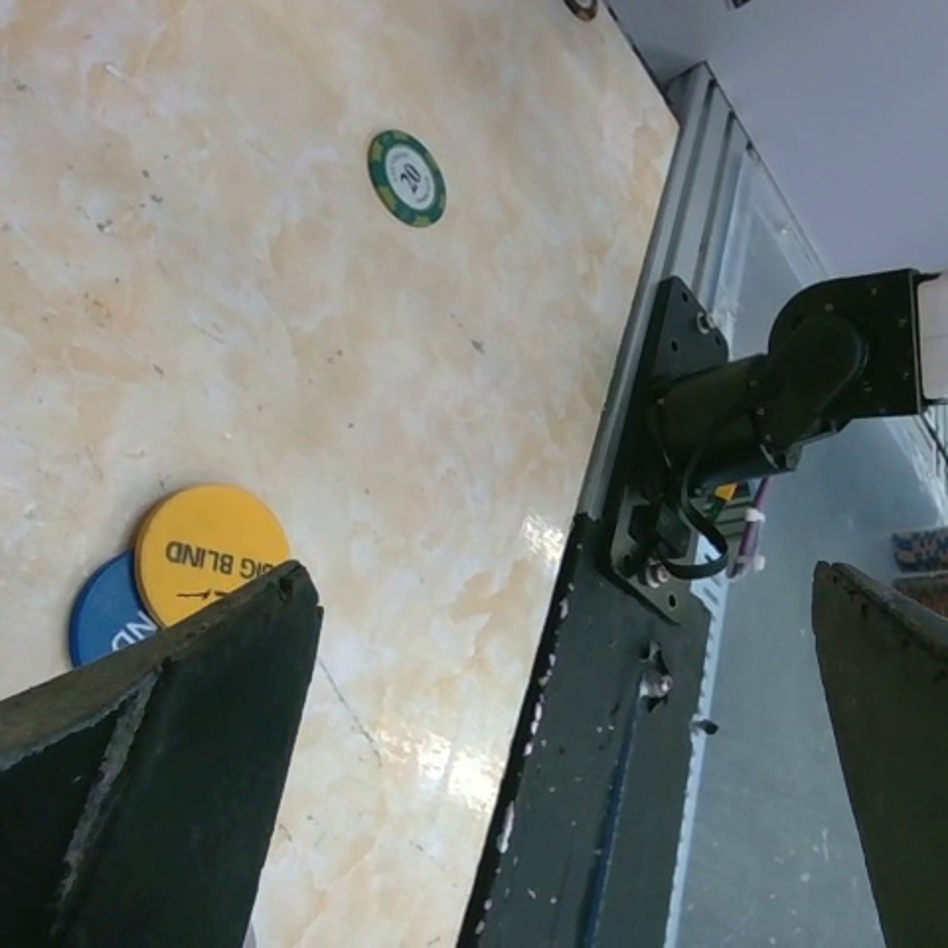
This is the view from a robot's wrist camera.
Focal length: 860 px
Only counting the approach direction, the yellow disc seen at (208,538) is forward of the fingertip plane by 62 millimetres.
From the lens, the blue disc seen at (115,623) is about 224 millimetres away.
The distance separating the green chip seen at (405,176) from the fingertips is 251 millimetres.
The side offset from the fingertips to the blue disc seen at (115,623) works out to 118 millimetres to the left.
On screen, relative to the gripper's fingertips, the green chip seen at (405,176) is higher.
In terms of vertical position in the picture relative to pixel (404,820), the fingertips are further up.
